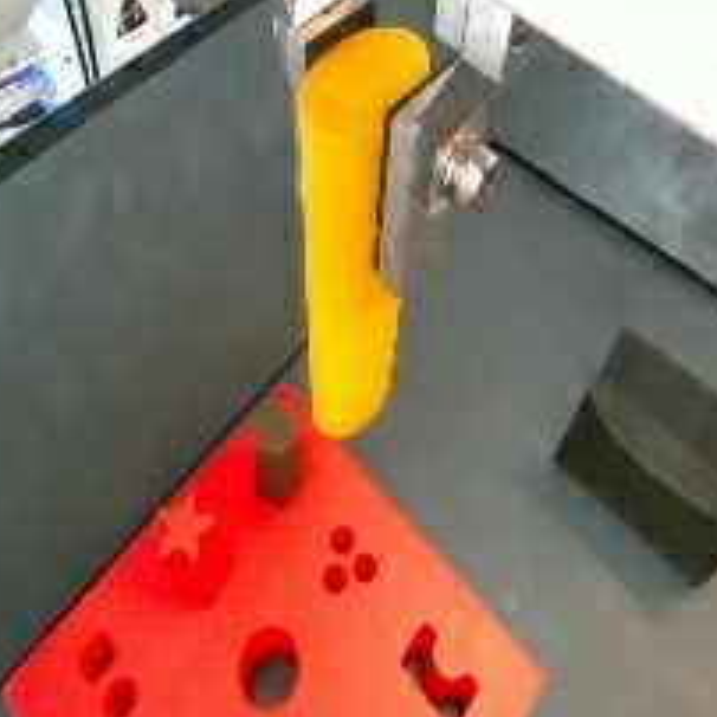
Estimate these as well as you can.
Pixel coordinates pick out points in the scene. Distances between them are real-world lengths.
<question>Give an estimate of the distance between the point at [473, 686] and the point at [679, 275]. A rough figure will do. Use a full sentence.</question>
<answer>In the real scene, the point at [473, 686] and the point at [679, 275] are separated by 40cm, point to point.</answer>
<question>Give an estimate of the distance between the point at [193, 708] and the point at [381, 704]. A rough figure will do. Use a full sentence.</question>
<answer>In the real scene, the point at [193, 708] and the point at [381, 704] are separated by 11cm, point to point.</answer>
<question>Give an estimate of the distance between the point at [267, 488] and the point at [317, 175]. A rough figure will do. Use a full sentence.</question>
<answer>In the real scene, the point at [267, 488] and the point at [317, 175] are separated by 28cm, point to point.</answer>
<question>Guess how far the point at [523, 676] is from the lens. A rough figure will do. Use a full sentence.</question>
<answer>The z-distance from the camera to the point at [523, 676] is 34cm.</answer>
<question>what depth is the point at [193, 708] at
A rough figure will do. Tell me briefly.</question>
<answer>From the lens, the point at [193, 708] is about 33cm away.</answer>
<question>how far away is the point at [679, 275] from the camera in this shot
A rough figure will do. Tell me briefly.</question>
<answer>The camera is separated from the point at [679, 275] by 56cm.</answer>
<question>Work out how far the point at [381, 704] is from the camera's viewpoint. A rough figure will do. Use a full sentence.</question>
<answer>In this image, the depth of the point at [381, 704] is roughly 33cm.</answer>
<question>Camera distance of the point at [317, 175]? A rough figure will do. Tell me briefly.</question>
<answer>The point at [317, 175] lies at roughly 12cm from the camera.</answer>
